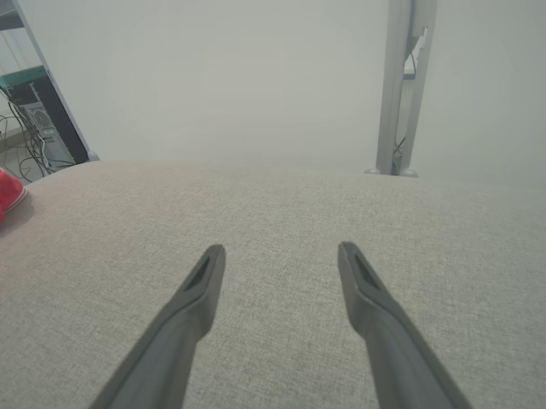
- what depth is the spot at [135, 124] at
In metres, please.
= 0.857
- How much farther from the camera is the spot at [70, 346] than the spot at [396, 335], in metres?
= 0.117
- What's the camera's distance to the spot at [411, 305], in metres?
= 0.174
